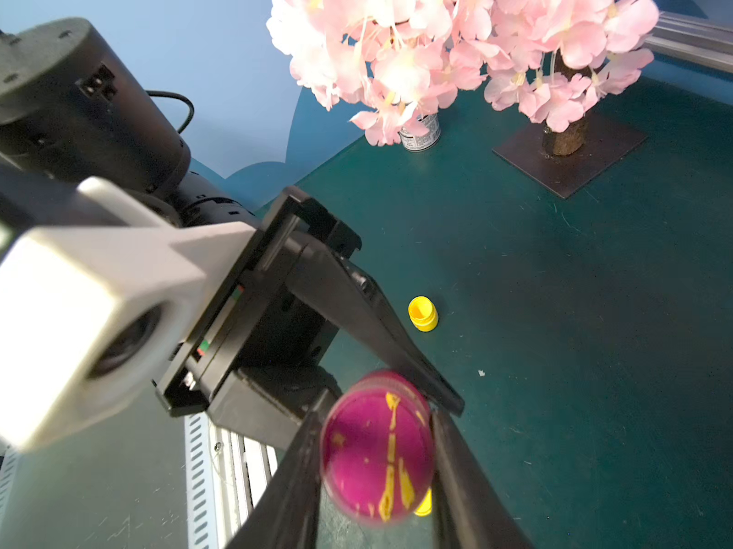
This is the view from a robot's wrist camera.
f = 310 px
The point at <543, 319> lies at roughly 35.5 centimetres from the camera.
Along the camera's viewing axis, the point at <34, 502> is 50.4 centimetres out.
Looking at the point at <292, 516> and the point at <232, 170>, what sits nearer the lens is the point at <292, 516>.
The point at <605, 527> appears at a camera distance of 26.5 centimetres.
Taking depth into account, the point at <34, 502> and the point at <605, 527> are 76.4 centimetres apart.
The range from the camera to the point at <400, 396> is 8.8 centimetres.
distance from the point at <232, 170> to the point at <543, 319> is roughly 61.3 centimetres
